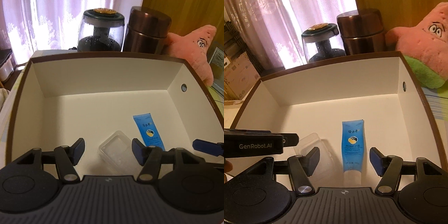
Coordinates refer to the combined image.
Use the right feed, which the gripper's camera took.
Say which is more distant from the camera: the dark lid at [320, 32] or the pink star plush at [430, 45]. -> The dark lid.
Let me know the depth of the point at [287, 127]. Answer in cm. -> 34 centimetres, roughly.
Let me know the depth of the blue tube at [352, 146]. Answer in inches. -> Depth: 10 inches.
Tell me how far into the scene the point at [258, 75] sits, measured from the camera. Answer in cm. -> Looks like 144 centimetres.
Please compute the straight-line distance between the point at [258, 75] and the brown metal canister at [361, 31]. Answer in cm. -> The distance is about 157 centimetres.
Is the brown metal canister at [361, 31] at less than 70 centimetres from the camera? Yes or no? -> Yes.
